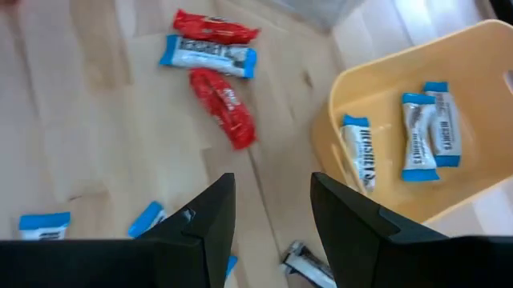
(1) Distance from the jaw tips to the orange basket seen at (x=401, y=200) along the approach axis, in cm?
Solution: Around 12.9 centimeters to go.
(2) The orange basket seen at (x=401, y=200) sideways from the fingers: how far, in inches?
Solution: That's 5.4 inches right.
